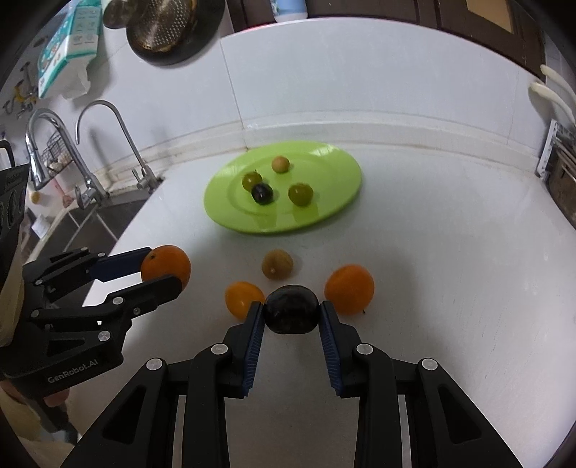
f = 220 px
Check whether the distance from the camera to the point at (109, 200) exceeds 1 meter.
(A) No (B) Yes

A

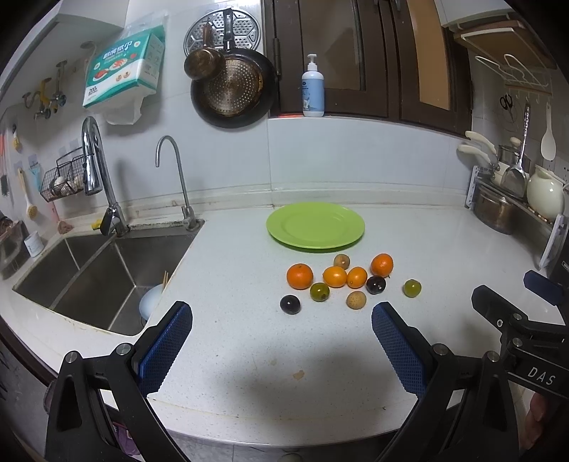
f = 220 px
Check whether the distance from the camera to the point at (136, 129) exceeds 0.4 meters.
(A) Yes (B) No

A

